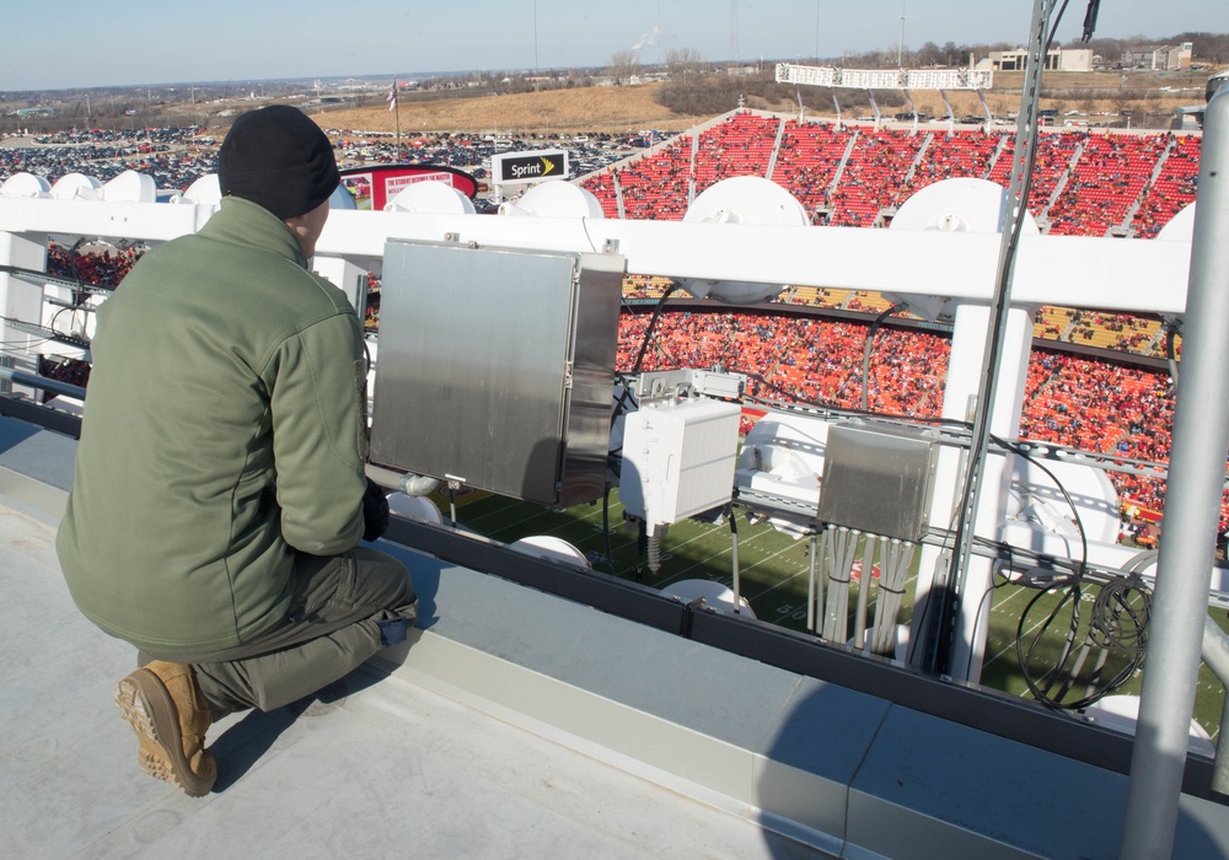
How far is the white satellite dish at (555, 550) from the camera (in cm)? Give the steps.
Edges: (511, 544), (591, 565)
Physical size ≈ 33.0 cm
Apparent size = √((591 − 511)² + (565 − 544)²) = 83 px
Focal length ≈ 930 px
Depth = focal length × physical size ÷ apparent size = 930 × 33.0 ÷ 83 = 369.8 cm
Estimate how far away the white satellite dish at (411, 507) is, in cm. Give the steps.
Edges: (388, 503), (441, 513)
Physical size ≈ 28.9 cm
Apparent size = √((441 − 388)² + (513 − 503)²) = 54 px
Depth = focal length × physical size ÷ apparent size = 930 × 28.9 ÷ 54 = 497.7 cm
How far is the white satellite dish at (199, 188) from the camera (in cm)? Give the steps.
Edges: (170, 199), (220, 190)
Physical size ≈ 37.3 cm
Apparent size = √((220 − 170)² + (199 − 190)²) = 51 px
Depth = focal length × physical size ÷ apparent size = 930 × 37.3 ÷ 51 = 680.2 cm
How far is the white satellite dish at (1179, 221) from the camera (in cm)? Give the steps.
Edges: (1191, 202), (1191, 240)
Physical size ≈ 13.6 cm
Apparent size = 240 − 202 = 38 px
Depth = focal length × physical size ÷ apparent size = 930 × 13.6 ÷ 38 = 332.8 cm
